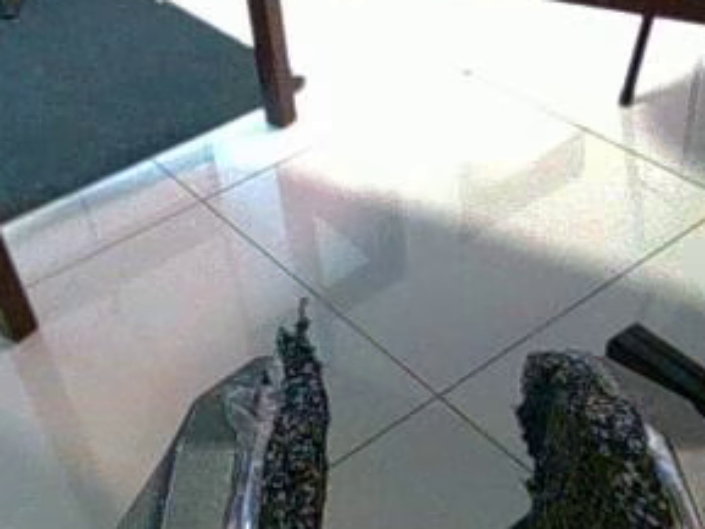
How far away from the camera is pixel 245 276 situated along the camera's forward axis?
4.175 ft

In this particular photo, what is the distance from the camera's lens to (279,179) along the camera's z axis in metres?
1.424

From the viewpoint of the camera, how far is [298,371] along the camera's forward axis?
103mm

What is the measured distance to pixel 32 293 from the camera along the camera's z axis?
1.294 m

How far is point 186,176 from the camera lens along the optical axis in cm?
145.4

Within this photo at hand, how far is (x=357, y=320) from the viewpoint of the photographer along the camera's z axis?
118.8 cm

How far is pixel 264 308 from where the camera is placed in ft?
4.020

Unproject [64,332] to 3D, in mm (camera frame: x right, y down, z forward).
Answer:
(-359, 87, 1231)

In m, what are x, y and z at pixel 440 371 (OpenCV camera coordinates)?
(0.101, 0.123, 1.111)

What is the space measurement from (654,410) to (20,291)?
119.6 cm

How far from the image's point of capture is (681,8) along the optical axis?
49.5 cm

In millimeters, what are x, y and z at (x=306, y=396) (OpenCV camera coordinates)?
(-4, 13, 100)

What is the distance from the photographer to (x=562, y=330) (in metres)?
1.135
